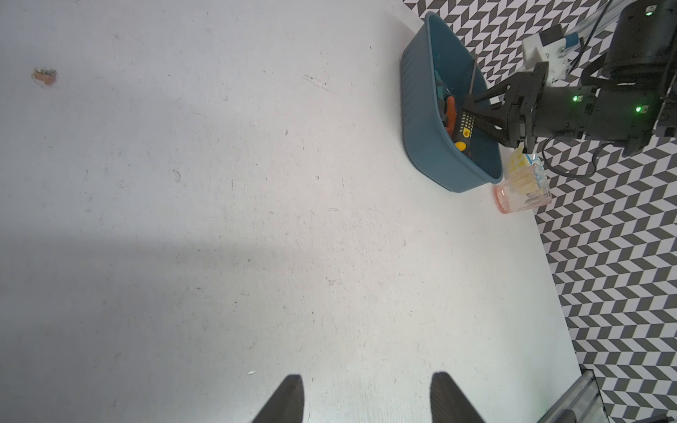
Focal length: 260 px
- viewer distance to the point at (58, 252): 14 centimetres
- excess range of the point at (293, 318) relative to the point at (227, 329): 3 centimetres
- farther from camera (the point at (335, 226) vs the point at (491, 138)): The point at (491, 138)
